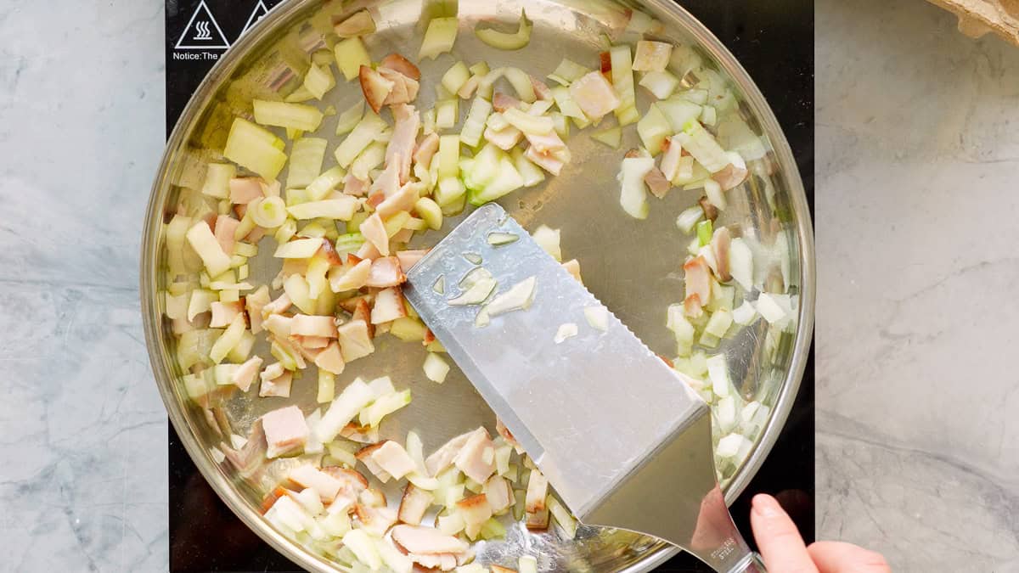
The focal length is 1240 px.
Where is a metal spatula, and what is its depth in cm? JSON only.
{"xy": [577, 390], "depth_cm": 50.3}
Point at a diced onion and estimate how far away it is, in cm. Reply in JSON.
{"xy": [287, 115], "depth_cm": 52.7}
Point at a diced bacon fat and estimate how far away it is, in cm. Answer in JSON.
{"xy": [427, 541], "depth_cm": 52.2}
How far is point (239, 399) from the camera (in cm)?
53.1
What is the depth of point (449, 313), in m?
0.517
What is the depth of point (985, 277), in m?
0.544
